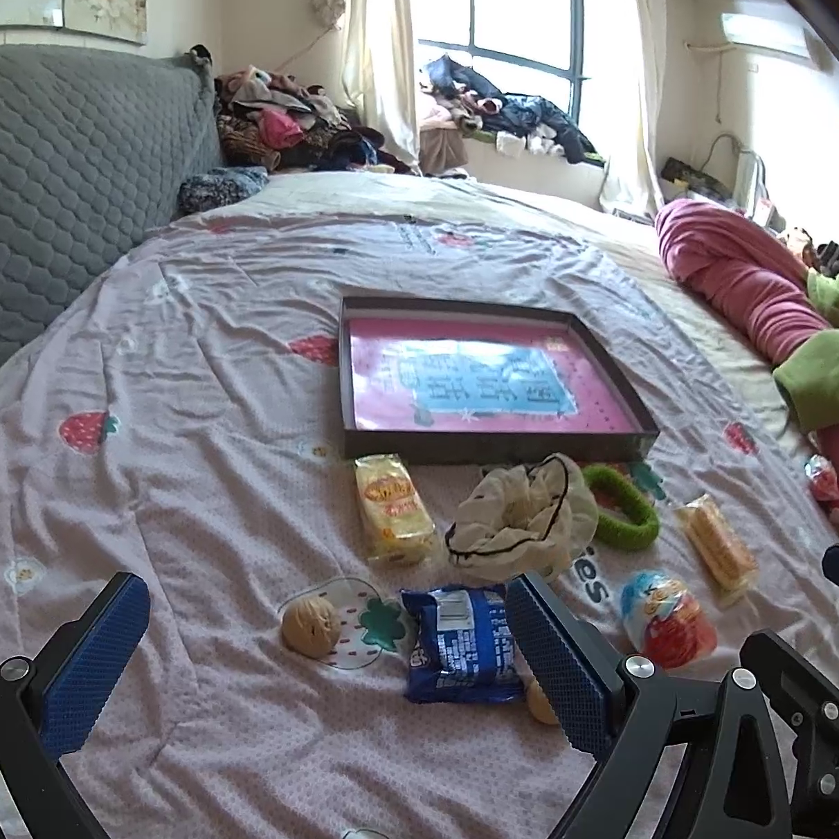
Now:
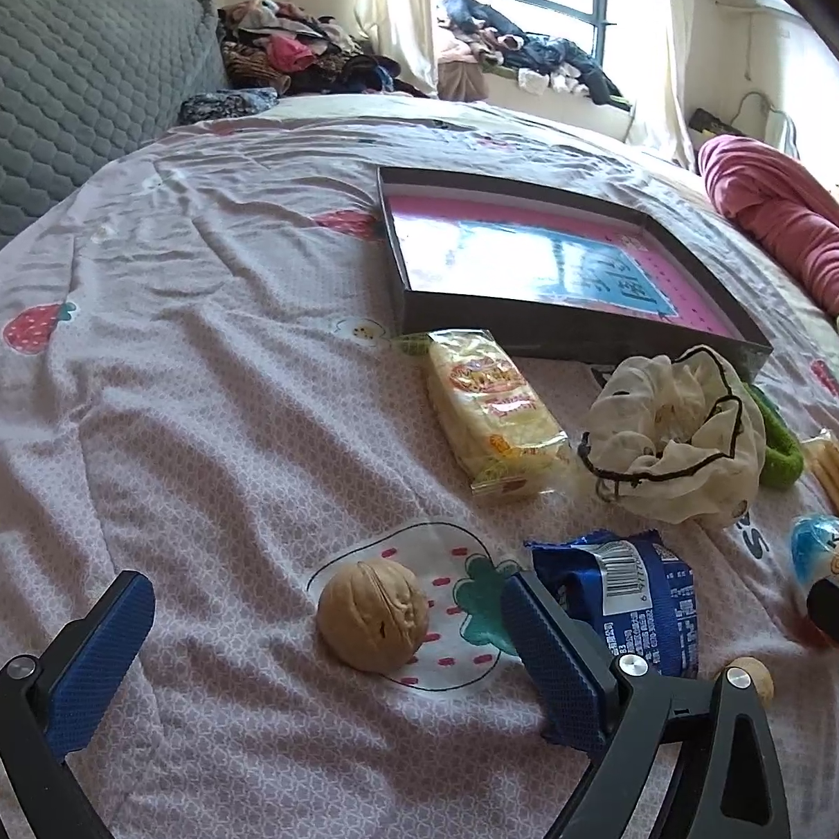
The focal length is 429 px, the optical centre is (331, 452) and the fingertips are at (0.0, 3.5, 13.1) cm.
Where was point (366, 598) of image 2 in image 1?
[304, 614]
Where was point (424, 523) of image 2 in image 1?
[342, 578]
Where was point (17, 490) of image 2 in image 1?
[101, 555]
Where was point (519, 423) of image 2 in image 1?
[404, 520]
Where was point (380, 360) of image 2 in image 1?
[328, 473]
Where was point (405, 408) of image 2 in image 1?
[341, 507]
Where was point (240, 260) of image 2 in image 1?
[236, 388]
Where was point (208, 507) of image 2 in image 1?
[222, 568]
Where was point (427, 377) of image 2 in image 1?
[355, 487]
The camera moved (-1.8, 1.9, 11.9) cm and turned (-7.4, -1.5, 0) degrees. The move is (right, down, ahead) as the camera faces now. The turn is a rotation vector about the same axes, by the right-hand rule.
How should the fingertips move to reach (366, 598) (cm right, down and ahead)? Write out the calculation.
Match in image 1: (304, 614)
Lens distortion: too large to triangulate
Depth ≈ 11.3 cm
Right of the camera ≈ 1.0 cm
Down from the camera ≈ 4.0 cm
From the fingertips = (right, down, depth) - fingertips = (1.0, 4.0, 11.3) - (0.0, 3.5, 13.1) = (1.0, 0.5, -1.8) cm
Between the fingers? yes
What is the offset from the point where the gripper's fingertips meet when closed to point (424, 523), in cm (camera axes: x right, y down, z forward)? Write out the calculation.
Match in image 1: (342, 578)
Lens distortion: small
With the camera's turn undone = (342, 578) rotated by (7.4, 1.5, 0) degrees = (353, 520)
Disparity in x = 353 - 424 = -71 px
Pixels from centre = 353 - 331 = 22 px
Depth = (focal length · move right - pixels from centre · move ahead) / disparity = (429 · (-1.8) - 22 · 11.9) / (-71) = (-772.2 - 261.8) / (-71) = -1034 / (-71) = 14.6 cm
Right of the camera = (x - centre x) · depth / focal length = (424 - 331) · 14.6 / 429 = 3.2 cm
Down from the camera = (y - centre y) · depth / focal length = (523 - 452) · 14.6 / 429 = 2.4 cm
From the fingertips = (right, down, depth) - fingertips = (3.2, 2.4, 14.6) - (0.0, 3.5, 13.1) = (3.2, -1.1, 1.5) cm
Between the fingers? no
